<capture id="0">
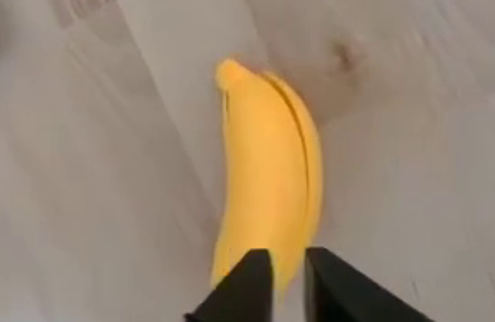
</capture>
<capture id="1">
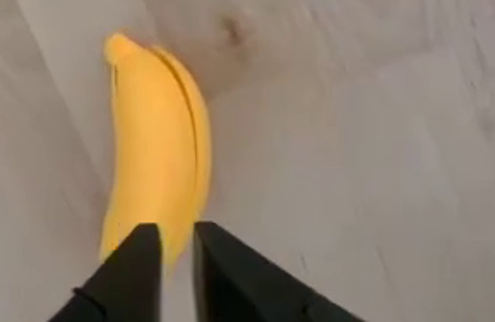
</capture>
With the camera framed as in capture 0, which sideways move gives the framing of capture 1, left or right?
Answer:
Right.
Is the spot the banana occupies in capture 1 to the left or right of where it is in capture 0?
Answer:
Left.
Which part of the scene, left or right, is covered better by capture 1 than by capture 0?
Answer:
Right.
